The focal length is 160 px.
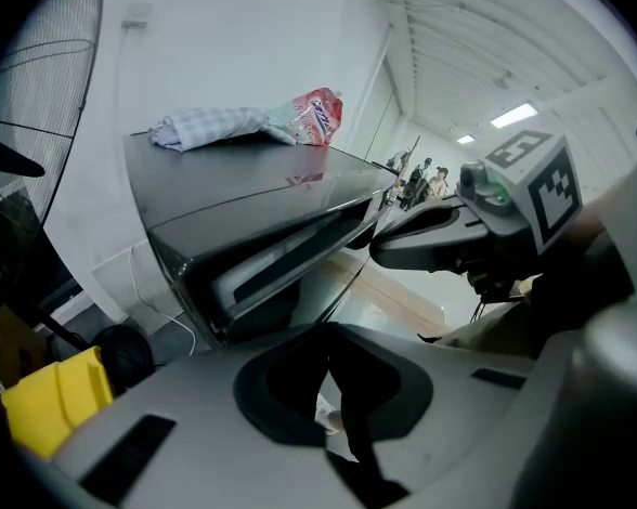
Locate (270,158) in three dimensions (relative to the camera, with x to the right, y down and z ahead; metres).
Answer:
(-0.064, -0.125, 0.189)

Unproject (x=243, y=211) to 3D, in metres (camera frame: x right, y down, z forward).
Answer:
(-0.044, -0.024, 0.088)

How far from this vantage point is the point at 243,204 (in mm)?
94

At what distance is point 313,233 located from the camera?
0.419 feet

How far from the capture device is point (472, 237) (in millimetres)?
95

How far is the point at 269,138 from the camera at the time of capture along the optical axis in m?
0.294

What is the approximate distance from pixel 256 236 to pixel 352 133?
209.3cm

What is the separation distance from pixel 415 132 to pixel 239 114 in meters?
5.312

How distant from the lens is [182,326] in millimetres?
699

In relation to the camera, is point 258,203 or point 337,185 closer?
point 258,203

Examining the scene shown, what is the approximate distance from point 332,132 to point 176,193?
56.8cm

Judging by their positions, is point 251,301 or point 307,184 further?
point 307,184

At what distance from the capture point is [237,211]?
0.283ft

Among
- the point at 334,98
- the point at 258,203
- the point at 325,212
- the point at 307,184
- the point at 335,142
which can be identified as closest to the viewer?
the point at 258,203

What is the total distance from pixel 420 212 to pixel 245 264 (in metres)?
0.170

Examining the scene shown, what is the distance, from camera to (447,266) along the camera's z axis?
0.380 ft

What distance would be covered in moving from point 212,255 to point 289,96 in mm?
1133

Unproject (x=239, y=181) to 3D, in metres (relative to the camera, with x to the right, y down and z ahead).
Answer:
(-0.068, -0.063, 0.126)

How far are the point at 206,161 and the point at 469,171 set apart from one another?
0.258 m

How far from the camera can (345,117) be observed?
1.334 m

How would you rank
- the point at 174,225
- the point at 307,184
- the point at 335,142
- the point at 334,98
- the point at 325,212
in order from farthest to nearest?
the point at 335,142, the point at 334,98, the point at 307,184, the point at 325,212, the point at 174,225

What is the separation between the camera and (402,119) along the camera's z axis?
3.417m
